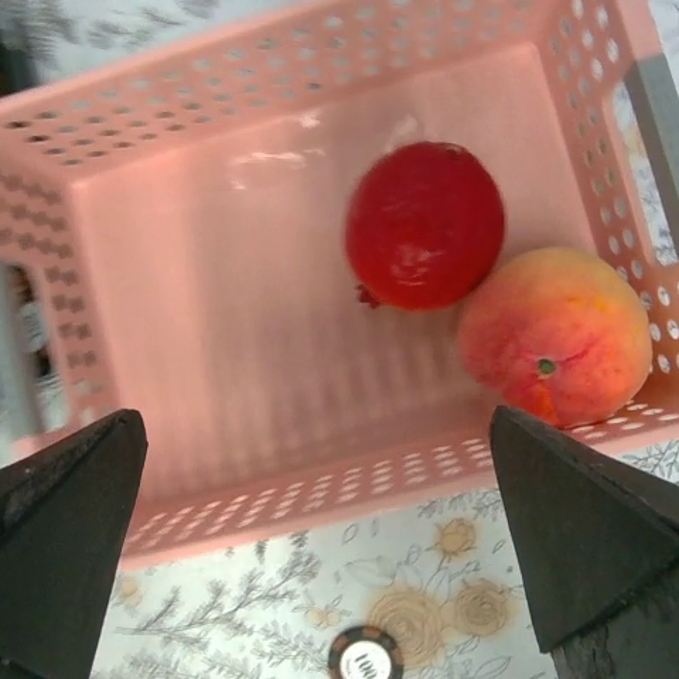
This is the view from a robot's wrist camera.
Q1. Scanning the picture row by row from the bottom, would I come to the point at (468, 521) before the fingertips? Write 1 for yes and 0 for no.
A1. 1

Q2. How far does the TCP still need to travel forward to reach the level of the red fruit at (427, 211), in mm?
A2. 123 mm

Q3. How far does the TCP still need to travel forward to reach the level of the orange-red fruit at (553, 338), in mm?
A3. 78 mm

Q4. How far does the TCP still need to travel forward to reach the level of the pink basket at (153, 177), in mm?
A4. 209 mm

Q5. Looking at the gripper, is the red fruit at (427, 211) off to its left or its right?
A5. Right

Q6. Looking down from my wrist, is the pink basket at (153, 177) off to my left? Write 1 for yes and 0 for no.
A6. 1

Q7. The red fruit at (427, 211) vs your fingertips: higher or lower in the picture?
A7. Higher

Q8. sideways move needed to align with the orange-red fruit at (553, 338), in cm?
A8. Right by 9.5 cm

